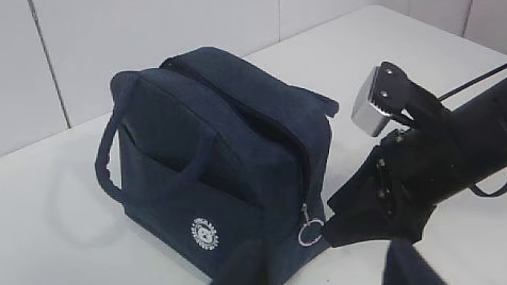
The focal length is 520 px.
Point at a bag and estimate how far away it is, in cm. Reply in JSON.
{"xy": [224, 145], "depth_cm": 43.5}
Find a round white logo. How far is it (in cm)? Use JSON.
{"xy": [205, 235], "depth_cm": 49.8}
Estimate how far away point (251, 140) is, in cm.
43.9
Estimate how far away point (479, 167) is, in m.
0.416
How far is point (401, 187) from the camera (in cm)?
44.6
